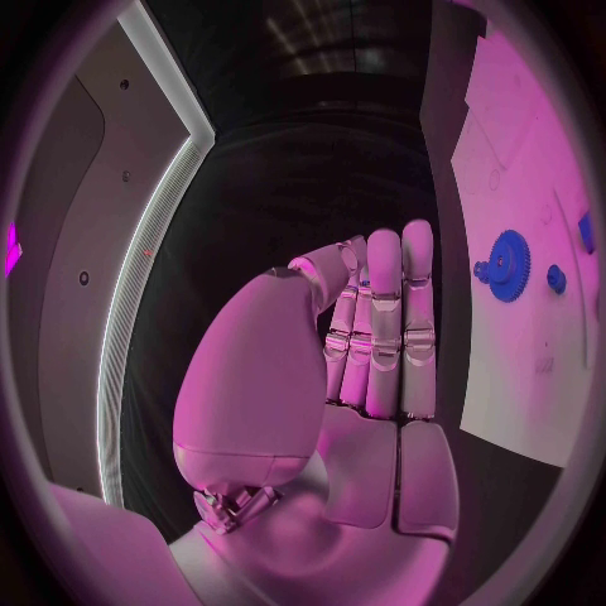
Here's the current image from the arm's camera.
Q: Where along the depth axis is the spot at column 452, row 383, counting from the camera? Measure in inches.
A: 7.8 in
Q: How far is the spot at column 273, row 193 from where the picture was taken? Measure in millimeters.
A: 824 mm
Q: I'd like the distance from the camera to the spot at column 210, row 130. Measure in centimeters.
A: 118.9 cm
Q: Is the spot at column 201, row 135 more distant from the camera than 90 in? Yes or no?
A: no
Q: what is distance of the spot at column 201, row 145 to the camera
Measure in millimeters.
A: 1165 mm
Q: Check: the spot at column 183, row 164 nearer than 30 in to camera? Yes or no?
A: no
